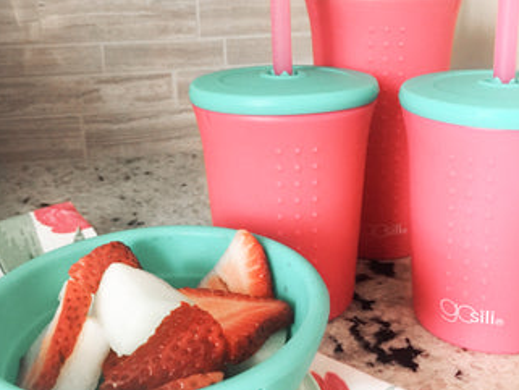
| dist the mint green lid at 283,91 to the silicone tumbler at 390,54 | 7.7 cm |
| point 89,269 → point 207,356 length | 6.4 cm |
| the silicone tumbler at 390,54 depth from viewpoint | 47.8 cm |
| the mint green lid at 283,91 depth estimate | 42.5 cm |
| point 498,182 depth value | 40.1 cm |
